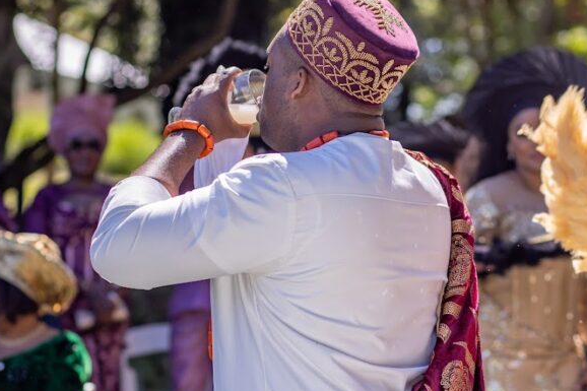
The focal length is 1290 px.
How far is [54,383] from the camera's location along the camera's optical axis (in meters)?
5.55

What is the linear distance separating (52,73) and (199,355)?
14.4ft

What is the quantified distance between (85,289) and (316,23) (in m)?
5.07

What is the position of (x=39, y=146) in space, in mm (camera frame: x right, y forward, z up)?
(-1806, 9292, 348)

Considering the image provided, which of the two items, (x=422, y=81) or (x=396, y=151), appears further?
(x=422, y=81)

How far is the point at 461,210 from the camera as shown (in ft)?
10.3

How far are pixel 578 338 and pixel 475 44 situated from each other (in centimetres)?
1254

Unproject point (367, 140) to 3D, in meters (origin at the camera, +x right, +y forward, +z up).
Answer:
(0.17, 2.93, 0.12)

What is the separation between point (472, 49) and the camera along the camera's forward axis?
1777cm

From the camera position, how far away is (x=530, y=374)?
5566 millimetres

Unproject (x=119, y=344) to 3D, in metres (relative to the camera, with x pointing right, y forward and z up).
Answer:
(-1.05, 7.92, -0.90)

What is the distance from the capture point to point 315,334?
9.41 ft

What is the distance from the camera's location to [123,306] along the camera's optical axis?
7.80 meters

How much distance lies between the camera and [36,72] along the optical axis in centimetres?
1205

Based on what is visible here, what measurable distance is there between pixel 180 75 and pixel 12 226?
178 cm

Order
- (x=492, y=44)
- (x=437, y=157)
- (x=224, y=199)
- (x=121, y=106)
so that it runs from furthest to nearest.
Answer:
(x=492, y=44)
(x=121, y=106)
(x=437, y=157)
(x=224, y=199)

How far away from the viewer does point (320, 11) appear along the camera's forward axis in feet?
9.55

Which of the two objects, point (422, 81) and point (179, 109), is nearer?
point (179, 109)

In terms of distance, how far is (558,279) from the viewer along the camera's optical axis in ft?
18.3

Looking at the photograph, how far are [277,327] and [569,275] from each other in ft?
9.74

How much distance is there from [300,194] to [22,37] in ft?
30.4

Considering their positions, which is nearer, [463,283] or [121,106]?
[463,283]

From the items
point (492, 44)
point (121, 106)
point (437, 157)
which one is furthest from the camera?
point (492, 44)
